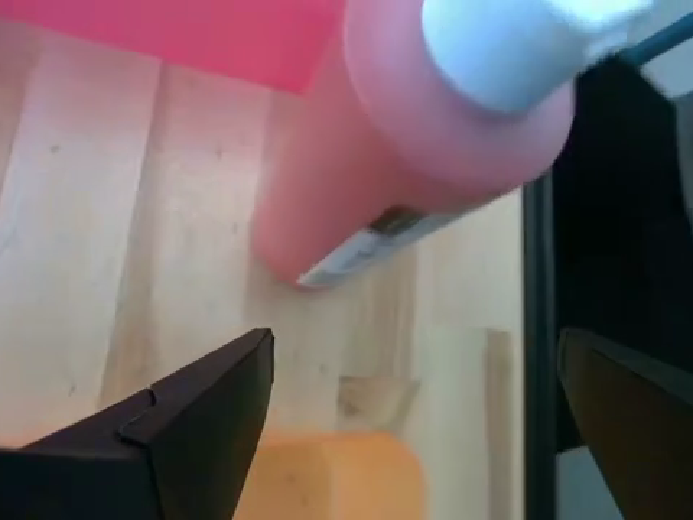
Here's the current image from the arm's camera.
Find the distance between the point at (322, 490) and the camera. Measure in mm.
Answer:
Roughly 188 millimeters from the viewpoint.
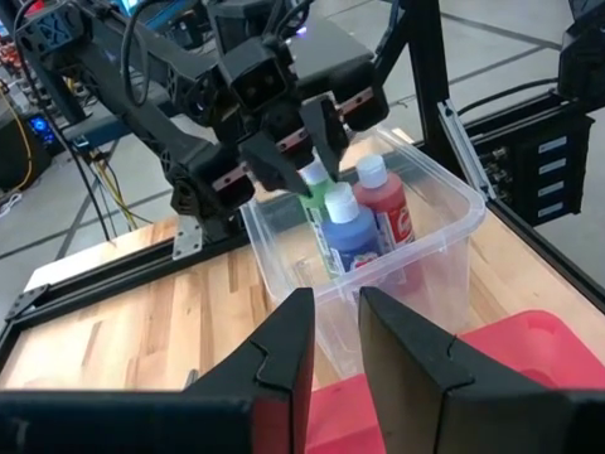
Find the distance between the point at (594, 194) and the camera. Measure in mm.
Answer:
Roughly 1633 millimeters from the viewpoint.
